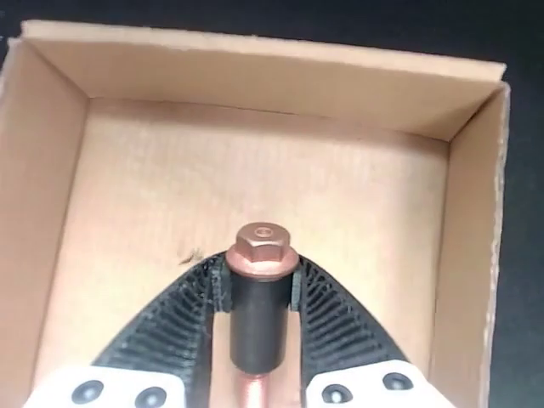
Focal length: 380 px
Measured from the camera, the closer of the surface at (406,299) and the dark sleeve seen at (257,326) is the dark sleeve seen at (257,326).
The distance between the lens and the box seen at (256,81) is 0.155 meters.
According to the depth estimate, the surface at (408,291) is 0.157 meters from the camera.
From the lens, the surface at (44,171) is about 0.166 meters away.
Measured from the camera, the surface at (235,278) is 0.117 meters away.
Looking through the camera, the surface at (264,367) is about 0.127 meters away.
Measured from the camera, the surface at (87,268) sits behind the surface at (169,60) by 0.023 meters.
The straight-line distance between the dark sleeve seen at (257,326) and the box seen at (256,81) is 0.094 meters.
